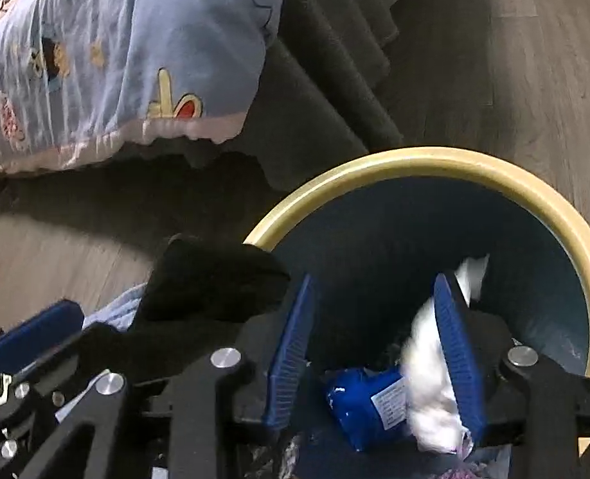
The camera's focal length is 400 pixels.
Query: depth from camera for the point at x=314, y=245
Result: 31.2 centimetres.
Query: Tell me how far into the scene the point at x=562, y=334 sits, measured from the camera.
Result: 22.5 centimetres.
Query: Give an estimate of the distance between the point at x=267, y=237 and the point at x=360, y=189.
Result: 7.8 centimetres.
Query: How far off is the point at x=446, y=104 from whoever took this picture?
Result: 62.7 centimetres.
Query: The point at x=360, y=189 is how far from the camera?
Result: 29.1 centimetres.
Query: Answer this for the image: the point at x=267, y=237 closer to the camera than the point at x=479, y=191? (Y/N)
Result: N.
